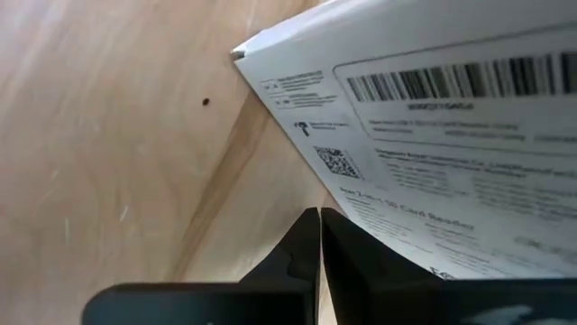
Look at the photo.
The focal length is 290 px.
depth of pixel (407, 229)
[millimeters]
About 93 mm.
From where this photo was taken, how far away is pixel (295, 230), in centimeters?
8.5 cm.
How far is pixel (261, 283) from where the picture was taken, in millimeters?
The depth is 37 mm.
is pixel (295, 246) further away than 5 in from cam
no
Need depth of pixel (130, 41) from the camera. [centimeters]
Looks like 7.1 cm.
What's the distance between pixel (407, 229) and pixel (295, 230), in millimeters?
37 mm
